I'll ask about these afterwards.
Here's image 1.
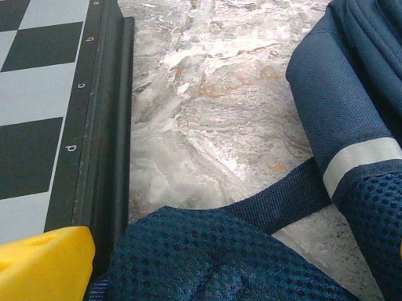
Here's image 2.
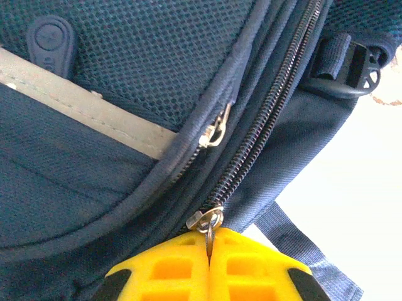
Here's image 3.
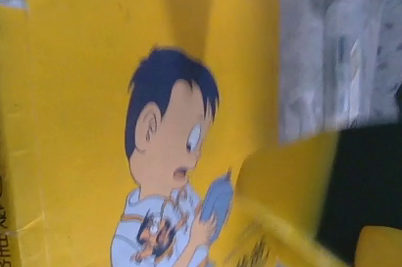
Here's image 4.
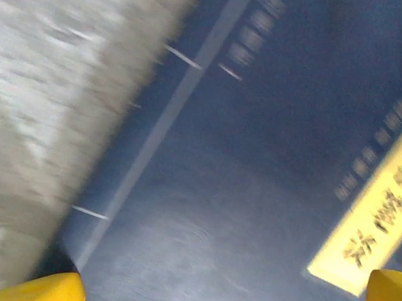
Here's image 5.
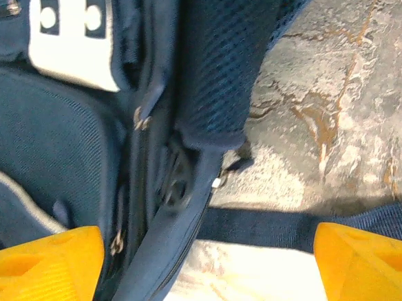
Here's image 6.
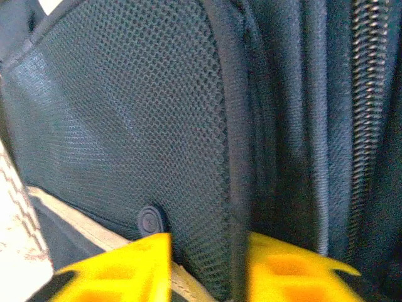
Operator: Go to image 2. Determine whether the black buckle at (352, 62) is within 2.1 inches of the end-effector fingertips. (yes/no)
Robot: No.
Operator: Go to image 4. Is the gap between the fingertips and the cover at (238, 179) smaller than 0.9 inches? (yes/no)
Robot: No.
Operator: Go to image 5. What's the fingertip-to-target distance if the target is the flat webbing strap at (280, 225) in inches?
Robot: Distance is 3.6 inches.
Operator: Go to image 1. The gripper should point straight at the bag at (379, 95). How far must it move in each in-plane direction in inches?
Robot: Move 2.6 inches right and 0.8 inches up to align with the bag at (379, 95).
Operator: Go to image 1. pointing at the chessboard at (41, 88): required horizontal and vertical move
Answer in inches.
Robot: Jog 4.2 inches left and 0.8 inches up.
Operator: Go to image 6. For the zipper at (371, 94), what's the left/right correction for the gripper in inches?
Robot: Maybe 2.1 inches right.
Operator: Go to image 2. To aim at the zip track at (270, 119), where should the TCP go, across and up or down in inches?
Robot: You'd go 1.0 inches right and 1.6 inches up.
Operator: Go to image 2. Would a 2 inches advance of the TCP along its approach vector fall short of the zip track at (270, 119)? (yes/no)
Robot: No.
